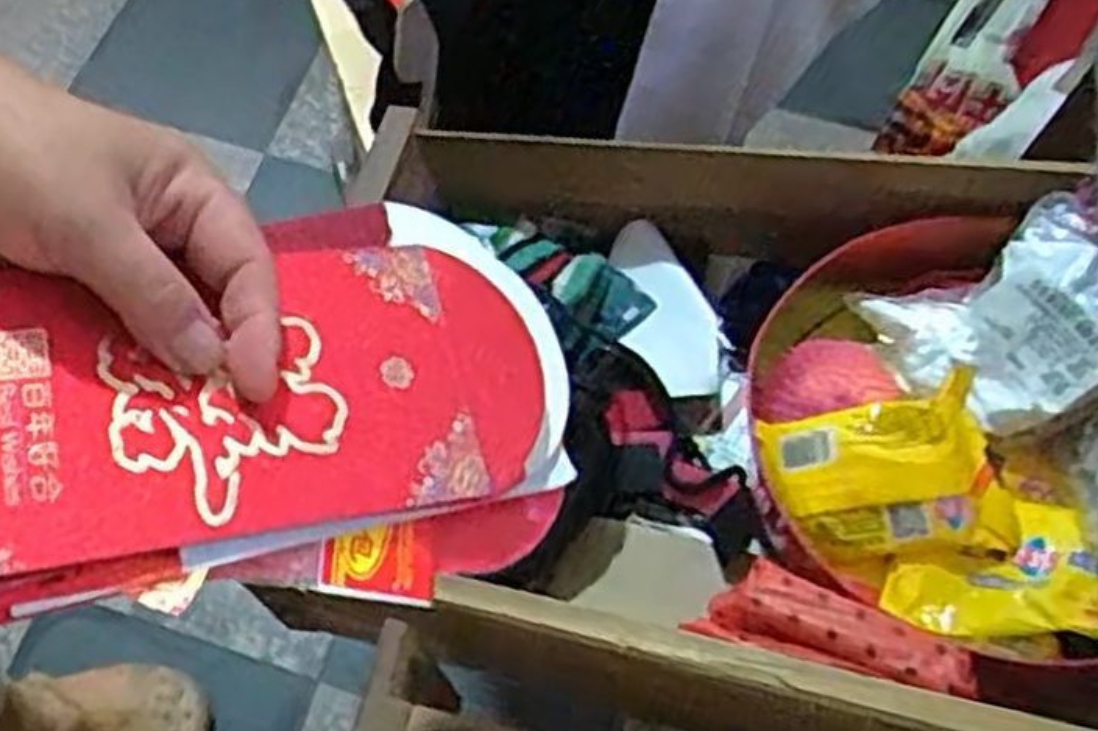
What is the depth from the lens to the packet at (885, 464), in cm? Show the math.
Edges: (772, 501), (986, 443)
Real size parallel to the image plane ≈ 9.8 cm
Size in the image = √((986 − 772)² + (501 − 443)²) = 222 px
Focal length ≈ 1110 px
Distance from the camera = focal length × real size ÷ size in the image = 1110 × 9.8 ÷ 222 = 49.0 cm
